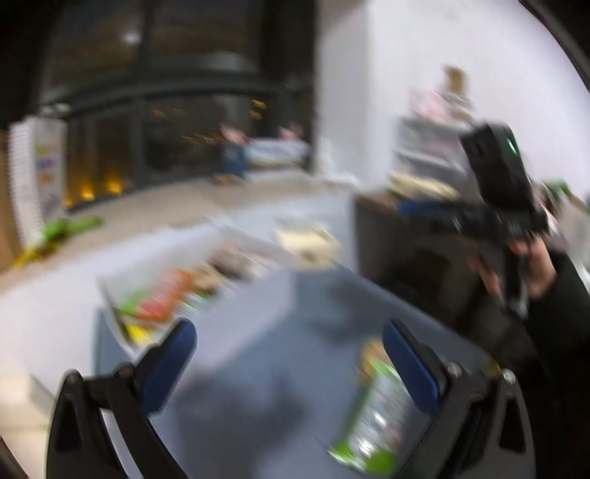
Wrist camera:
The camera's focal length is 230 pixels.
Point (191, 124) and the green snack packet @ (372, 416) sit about 109.4 centimeters from each other.
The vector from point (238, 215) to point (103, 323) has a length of 39.6 centimeters.
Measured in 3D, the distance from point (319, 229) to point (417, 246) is 101.9 centimeters.
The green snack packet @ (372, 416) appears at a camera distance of 21.0 centimeters.
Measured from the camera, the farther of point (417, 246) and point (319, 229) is point (417, 246).
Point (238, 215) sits 51.7 centimeters from the camera.
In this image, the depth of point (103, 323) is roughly 32.9 centimeters.
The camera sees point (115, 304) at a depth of 30.1 centimeters.
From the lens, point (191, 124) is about 79.4 centimeters away.
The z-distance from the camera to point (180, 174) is 86.6 centimeters.
